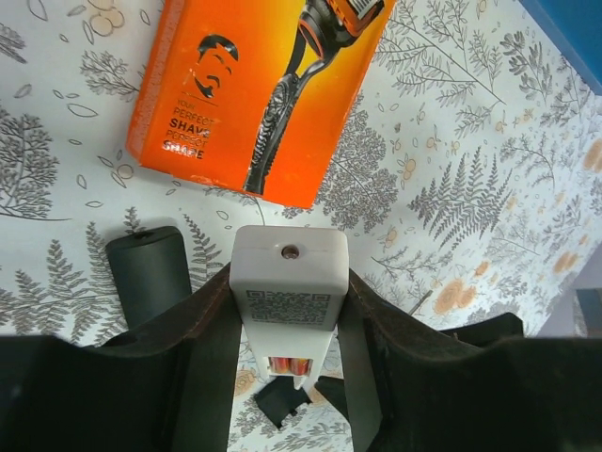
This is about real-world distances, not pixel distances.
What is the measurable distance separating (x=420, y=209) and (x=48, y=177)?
0.265 metres

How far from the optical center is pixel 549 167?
40.6 cm

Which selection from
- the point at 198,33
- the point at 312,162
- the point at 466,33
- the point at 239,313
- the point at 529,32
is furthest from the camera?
the point at 529,32

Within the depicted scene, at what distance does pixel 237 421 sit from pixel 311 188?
0.158m

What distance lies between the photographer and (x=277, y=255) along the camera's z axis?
11.6 cm

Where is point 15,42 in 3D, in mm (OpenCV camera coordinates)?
(-104, -70, 137)

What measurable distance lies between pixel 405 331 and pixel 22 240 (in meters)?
0.173

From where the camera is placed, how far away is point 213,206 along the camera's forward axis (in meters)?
0.209

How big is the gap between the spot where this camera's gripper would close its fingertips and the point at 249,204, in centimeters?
8.3

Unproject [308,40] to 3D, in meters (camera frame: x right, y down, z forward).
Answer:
(0.007, -0.089, 0.174)

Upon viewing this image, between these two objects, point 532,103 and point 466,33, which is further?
point 532,103

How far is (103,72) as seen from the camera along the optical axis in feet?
0.510

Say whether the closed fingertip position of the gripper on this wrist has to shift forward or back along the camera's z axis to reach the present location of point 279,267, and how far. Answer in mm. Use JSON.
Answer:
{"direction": "back", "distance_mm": 36}

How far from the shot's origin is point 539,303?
0.587 meters

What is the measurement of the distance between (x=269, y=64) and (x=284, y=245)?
9.5cm

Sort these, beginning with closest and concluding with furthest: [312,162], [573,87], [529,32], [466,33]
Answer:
[312,162] → [466,33] → [529,32] → [573,87]

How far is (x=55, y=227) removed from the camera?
17.1 centimetres

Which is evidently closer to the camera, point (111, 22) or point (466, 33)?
point (111, 22)

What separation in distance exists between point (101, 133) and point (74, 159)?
0.054ft

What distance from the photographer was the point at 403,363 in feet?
0.106

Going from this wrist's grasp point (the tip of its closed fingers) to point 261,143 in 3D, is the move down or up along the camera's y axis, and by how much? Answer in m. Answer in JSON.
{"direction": "up", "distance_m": 0.061}

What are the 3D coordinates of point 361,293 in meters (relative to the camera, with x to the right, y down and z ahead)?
(0.020, 0.019, 0.110)

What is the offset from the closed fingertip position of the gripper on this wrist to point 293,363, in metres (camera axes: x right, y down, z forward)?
(0.001, 0.049, 0.037)

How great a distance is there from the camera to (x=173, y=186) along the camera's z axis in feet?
0.631

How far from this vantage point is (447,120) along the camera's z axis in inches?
11.13

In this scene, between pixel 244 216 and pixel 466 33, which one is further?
pixel 466 33

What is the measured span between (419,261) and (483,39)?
0.615ft
